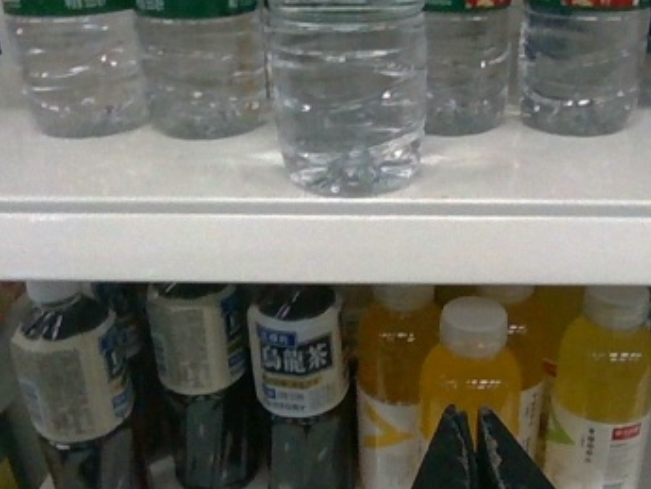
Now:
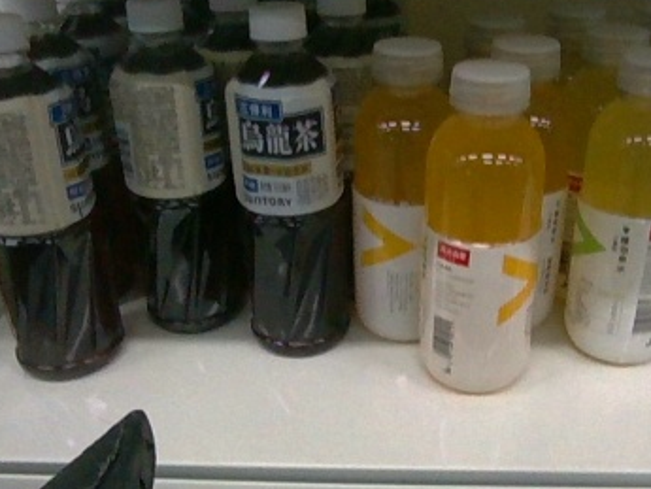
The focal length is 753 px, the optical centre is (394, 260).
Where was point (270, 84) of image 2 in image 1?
[287, 317]
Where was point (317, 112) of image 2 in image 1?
[327, 336]
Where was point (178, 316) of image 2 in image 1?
[203, 485]
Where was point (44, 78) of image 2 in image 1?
[95, 311]
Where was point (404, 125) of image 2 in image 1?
[401, 336]
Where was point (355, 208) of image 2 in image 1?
[359, 401]
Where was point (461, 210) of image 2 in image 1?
hidden
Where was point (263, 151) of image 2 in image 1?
[280, 369]
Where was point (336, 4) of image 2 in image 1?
hidden
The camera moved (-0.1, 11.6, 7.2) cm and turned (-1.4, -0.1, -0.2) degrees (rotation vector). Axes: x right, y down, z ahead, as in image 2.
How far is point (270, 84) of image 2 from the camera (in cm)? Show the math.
In image 1: (287, 317)
Lens distortion: small
Without the rotation = (287, 317) rotated by (1.4, 0.1, 0.2) degrees = (288, 298)
Disparity in y = 298 - 84 = 214 px
Pixels from centre = 298 - 260 = 38 px
Depth = (focal length × move down - pixels from centre × move ahead) / disparity = (753 × 11.6 - 38 × 7.2) / 214 = (8734.8 - 273.6) / 214 = 8461.2 / 214 = 39.5 cm
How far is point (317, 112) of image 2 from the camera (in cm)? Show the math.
In image 1: (327, 336)
Lens distortion: small
Without the rotation = (327, 336) rotated by (1.4, 0.1, 0.2) degrees = (328, 317)
Disparity in y = 317 - 112 = 205 px
Pixels from centre = 317 - 260 = 57 px
Depth = (focal length × move down - pixels from centre × move ahead) / disparity = (753 × 11.6 - 57 × 7.2) / 205 = (8734.8 - 410.4) / 205 = 8324.4 / 205 = 40.6 cm
